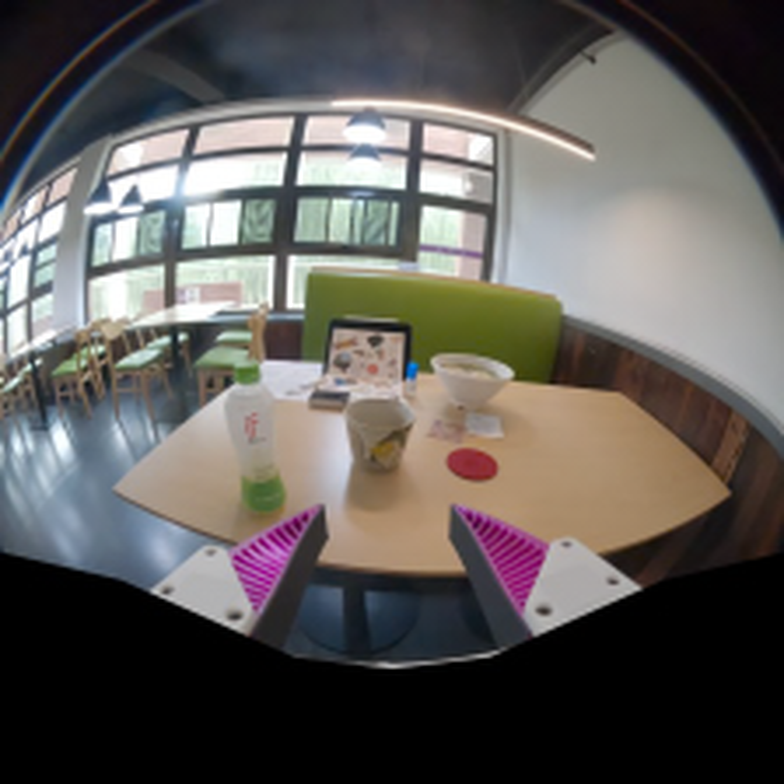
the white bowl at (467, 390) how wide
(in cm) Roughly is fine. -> approximately 15 cm
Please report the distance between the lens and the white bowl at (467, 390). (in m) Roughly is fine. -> approximately 0.66 m
